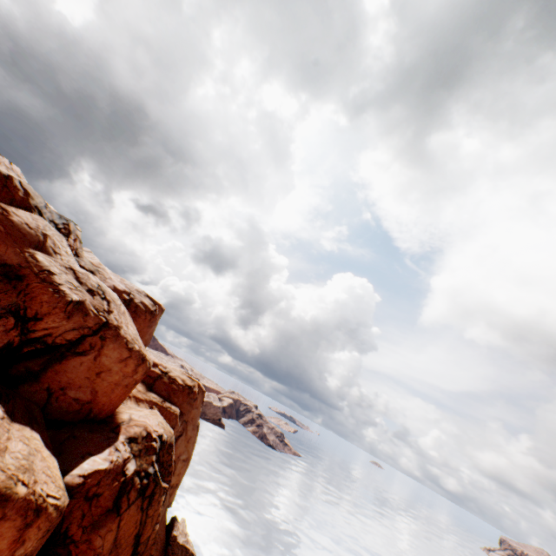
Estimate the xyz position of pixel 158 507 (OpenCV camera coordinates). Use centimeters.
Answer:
(-1234, 2374, 2872)

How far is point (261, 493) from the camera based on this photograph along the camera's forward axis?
73.2 m

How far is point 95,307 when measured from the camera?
2770 centimetres

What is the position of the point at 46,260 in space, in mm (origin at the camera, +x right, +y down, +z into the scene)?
(-21315, -1640, 25594)

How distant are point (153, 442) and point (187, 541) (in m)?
22.4

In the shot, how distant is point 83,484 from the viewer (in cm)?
2091

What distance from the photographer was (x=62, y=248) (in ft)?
93.9

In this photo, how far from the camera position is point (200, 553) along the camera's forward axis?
41.0 m

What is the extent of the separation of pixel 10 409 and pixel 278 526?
2548 inches

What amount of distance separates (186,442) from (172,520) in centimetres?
1082

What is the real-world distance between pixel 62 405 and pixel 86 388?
2.11 meters

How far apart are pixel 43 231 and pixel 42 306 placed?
28.3 feet

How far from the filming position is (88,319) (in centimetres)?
2628

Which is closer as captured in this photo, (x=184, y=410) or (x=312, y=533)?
(x=184, y=410)

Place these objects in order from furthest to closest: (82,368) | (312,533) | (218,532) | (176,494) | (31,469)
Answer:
1. (312,533)
2. (176,494)
3. (218,532)
4. (82,368)
5. (31,469)

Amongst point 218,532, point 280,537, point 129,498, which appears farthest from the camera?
point 280,537

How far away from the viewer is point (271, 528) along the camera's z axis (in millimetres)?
58750

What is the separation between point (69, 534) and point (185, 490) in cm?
4260

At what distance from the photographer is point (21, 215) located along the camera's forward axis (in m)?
26.3

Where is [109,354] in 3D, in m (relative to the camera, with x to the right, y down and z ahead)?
(-17.42, 7.97, 28.81)

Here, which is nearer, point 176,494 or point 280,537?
point 176,494

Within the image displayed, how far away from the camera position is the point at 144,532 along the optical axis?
27.0 m

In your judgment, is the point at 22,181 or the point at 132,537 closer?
the point at 132,537
